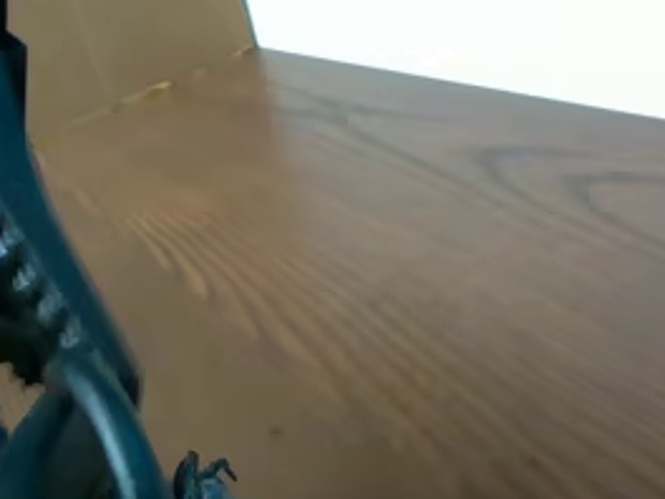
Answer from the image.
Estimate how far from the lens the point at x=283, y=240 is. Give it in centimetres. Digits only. 61.8
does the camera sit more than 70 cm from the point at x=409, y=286 No.
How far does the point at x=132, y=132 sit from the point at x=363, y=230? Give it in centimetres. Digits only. 42.0
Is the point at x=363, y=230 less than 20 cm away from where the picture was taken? No.
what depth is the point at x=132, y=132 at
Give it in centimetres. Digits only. 92.3
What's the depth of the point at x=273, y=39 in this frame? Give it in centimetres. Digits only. 107.0
